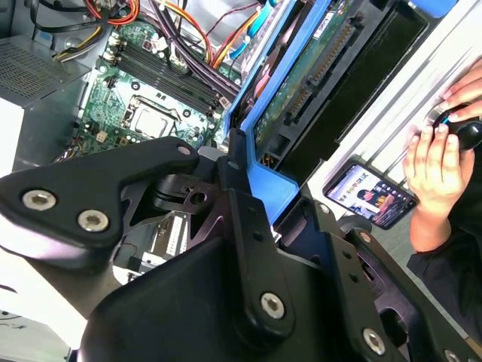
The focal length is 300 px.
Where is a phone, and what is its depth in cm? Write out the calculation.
Pixel: (360, 190)
Edge pixels: (359, 214), (382, 176)
Apparent size = √((382 - 359)² + (214 - 176)²) = 44 px
Physical size ≈ 7.9 cm
Distance from the camera = focal length × physical size / apparent size = 300 × 7.9 / 44 = 53.9 cm
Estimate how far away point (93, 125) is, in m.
0.419
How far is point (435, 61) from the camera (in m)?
0.402
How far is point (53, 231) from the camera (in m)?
0.061
